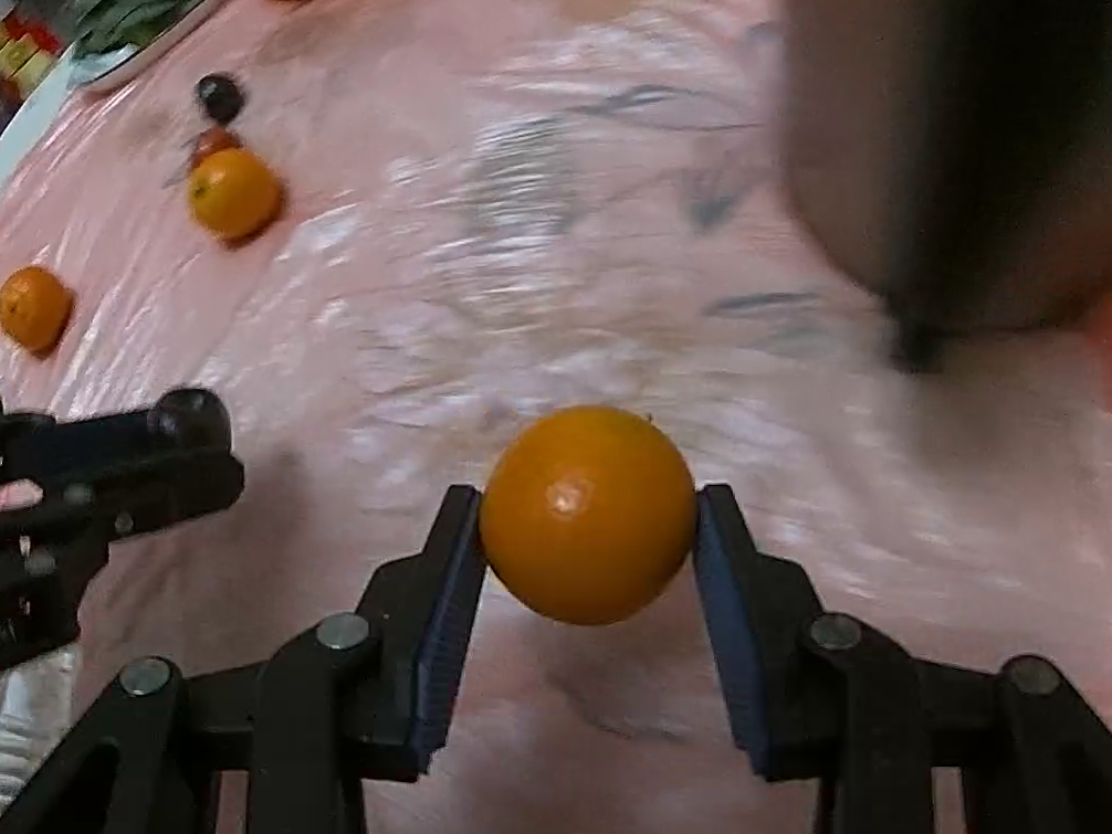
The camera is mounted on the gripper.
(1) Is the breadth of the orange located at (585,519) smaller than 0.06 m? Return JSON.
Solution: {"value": true}
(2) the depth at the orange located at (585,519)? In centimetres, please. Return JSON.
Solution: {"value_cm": 9.9}
